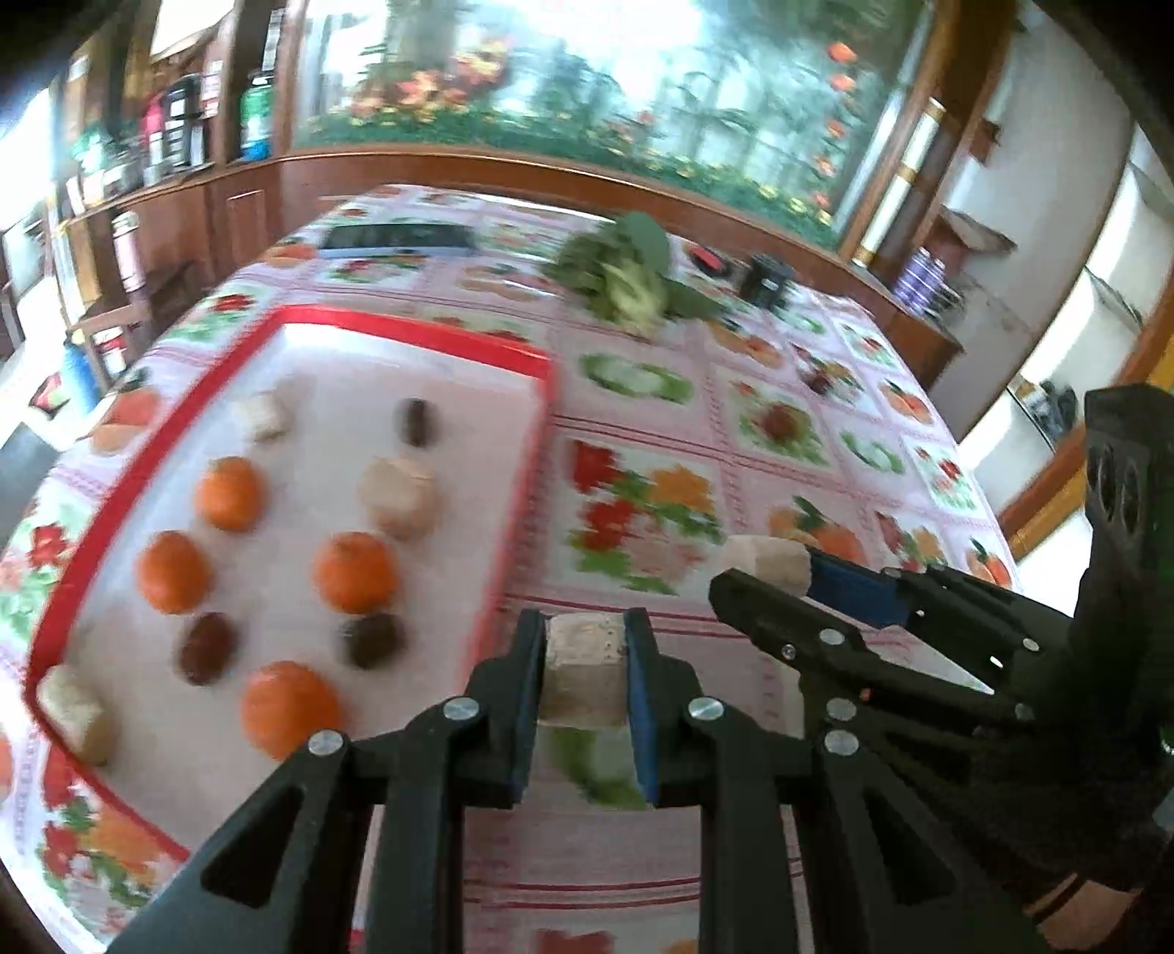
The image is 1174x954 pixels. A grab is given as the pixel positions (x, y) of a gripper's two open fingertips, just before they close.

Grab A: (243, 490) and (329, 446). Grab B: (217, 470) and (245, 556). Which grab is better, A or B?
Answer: B

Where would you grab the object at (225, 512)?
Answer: [[194, 525], [281, 486]]

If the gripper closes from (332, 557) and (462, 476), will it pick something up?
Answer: No

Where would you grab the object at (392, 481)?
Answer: [[341, 521], [458, 506]]

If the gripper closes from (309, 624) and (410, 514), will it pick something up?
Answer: No

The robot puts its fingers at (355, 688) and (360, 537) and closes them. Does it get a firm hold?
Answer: No

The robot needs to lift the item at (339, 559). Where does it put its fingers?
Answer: [[293, 611], [431, 601]]

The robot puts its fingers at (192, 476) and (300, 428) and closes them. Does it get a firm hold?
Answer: No

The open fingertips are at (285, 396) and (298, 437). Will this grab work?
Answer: No

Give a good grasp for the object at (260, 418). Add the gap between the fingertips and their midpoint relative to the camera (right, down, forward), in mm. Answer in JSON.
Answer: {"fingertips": [[210, 423], [318, 428]], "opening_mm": 74, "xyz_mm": [-176, -44, 200]}

